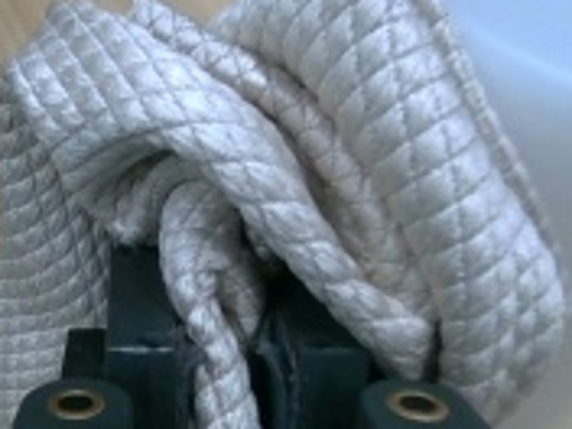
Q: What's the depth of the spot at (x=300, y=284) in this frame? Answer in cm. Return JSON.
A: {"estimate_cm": 9.4}
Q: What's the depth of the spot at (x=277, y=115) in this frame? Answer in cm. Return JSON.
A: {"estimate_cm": 8.8}
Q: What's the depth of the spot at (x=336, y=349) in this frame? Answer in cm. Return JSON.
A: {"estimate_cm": 7.9}
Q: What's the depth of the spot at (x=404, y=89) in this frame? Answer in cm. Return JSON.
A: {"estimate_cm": 8.2}
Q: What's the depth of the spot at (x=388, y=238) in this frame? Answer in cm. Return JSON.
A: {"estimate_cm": 8.8}
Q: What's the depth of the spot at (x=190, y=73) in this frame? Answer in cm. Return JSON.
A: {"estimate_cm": 8.1}
